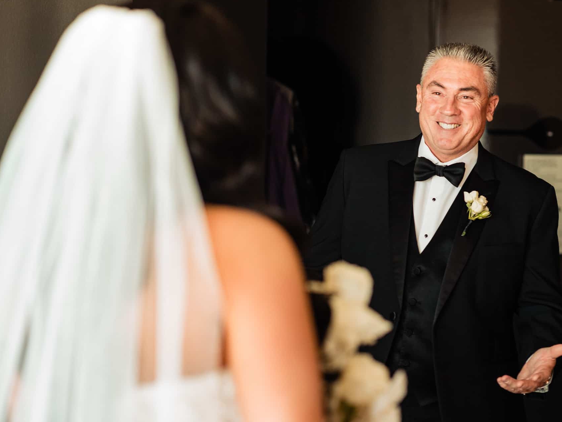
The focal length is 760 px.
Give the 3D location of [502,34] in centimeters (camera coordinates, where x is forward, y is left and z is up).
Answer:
(417, -123, 98)

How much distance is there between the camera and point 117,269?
3.38ft

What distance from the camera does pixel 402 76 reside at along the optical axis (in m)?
4.13

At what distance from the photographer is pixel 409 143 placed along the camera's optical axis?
2711 mm

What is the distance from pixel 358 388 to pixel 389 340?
4.78 feet

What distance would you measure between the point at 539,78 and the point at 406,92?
758 millimetres

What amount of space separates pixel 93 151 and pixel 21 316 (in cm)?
25

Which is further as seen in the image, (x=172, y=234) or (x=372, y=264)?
(x=372, y=264)

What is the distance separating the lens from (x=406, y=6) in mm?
4136

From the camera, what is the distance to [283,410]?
94 cm

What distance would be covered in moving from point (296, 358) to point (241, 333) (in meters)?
0.08

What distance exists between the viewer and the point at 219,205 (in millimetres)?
1047

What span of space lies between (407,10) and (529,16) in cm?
69

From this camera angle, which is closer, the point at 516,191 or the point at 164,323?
the point at 164,323

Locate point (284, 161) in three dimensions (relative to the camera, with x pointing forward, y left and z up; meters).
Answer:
(3.34, -0.02, 0.22)

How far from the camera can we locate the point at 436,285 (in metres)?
2.40

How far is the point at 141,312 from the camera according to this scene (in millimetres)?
1014

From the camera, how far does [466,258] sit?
2.38m

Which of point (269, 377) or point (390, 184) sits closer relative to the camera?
point (269, 377)

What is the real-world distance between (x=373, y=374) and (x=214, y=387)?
0.69 feet

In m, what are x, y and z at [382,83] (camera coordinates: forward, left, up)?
(4.13, -0.55, 0.70)
